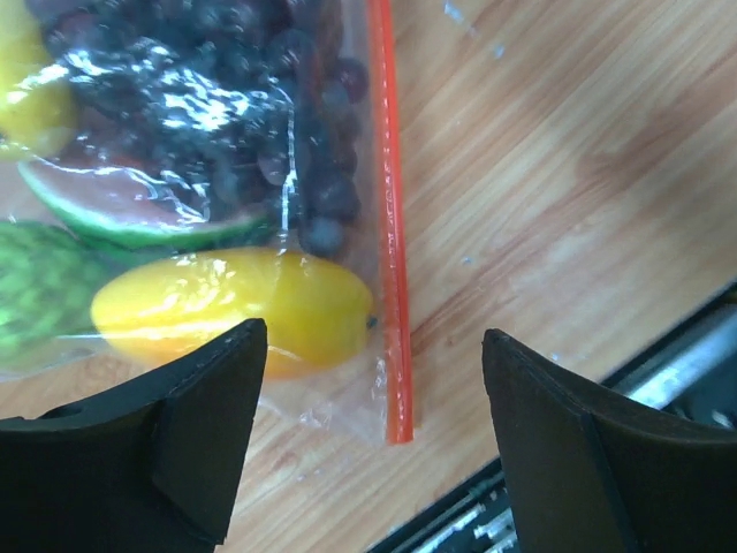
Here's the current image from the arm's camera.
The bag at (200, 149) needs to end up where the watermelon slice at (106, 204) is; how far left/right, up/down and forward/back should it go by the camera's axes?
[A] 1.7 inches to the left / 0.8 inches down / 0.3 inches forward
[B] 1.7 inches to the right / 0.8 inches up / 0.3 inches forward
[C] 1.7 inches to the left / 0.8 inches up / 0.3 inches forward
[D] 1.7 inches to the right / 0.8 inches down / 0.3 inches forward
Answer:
A
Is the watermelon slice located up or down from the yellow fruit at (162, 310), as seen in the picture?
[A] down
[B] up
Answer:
B
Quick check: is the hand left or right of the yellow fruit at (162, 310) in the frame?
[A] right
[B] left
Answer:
A
